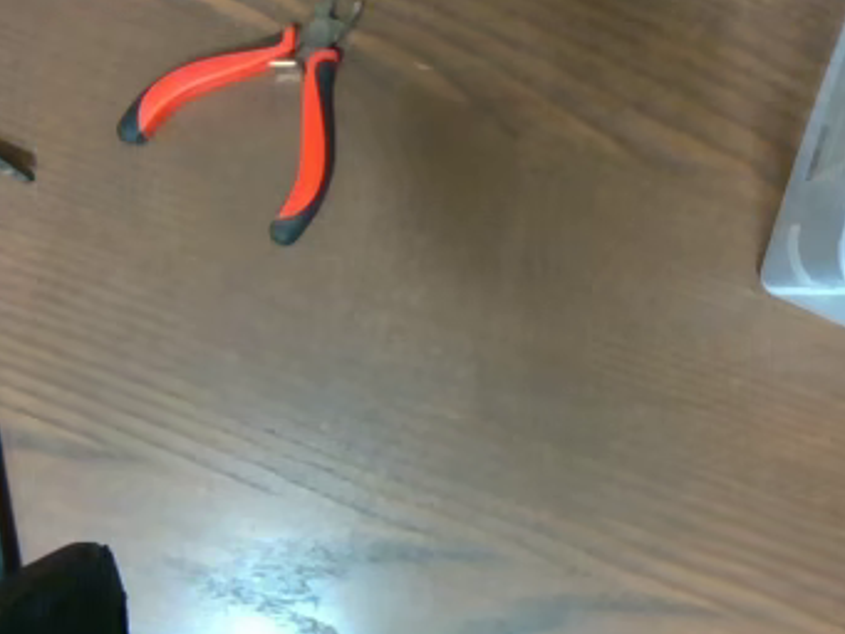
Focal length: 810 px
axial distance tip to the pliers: 281 mm
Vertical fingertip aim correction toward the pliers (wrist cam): up
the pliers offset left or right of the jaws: 89 mm left
